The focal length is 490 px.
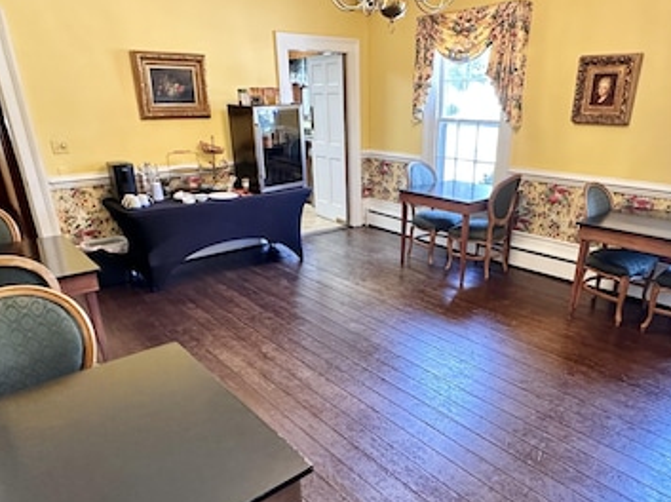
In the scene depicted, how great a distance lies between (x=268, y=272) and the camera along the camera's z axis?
4.59 metres

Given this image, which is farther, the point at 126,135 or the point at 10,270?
the point at 126,135

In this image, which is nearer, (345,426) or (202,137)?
(345,426)

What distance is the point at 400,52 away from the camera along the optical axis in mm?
5331

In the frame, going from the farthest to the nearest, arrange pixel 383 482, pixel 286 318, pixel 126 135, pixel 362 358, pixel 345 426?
pixel 126 135 > pixel 286 318 > pixel 362 358 > pixel 345 426 > pixel 383 482

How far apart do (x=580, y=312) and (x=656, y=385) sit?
1015 millimetres

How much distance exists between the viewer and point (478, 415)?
2.41 metres

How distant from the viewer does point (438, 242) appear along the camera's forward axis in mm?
5107

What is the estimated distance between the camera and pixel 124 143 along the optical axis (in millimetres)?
4350

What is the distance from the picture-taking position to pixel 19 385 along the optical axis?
5.17ft

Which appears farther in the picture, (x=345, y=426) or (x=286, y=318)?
(x=286, y=318)

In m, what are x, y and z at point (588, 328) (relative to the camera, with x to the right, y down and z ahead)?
(1.78, 0.55, 3.32)

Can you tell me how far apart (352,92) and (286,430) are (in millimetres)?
4226

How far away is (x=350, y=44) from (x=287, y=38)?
79 cm

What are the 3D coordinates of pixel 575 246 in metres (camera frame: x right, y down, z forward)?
(2.05, -0.02, 4.11)

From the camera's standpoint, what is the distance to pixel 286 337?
3.32m

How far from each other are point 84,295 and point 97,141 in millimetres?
2047

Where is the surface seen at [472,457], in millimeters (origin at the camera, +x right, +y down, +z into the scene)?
(625, 942, 2117)

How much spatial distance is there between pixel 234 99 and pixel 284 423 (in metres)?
3.40

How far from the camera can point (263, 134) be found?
460cm

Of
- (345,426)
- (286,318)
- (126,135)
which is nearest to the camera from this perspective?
(345,426)

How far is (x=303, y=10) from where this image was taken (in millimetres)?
5120

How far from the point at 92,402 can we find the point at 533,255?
400 cm
